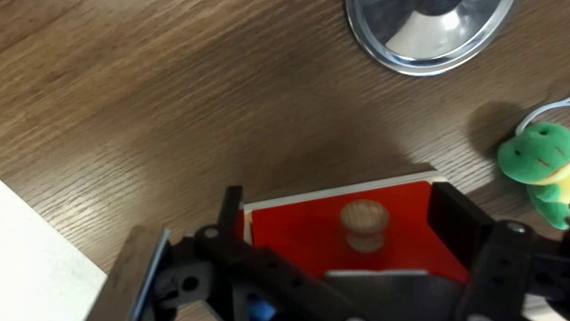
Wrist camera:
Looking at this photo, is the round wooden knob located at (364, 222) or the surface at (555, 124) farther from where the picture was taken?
surface at (555, 124)

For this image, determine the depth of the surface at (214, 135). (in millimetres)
201

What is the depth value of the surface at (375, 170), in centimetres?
22.6

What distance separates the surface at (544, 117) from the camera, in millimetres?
224

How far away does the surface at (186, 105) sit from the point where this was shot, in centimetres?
19.0

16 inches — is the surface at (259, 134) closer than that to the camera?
Yes

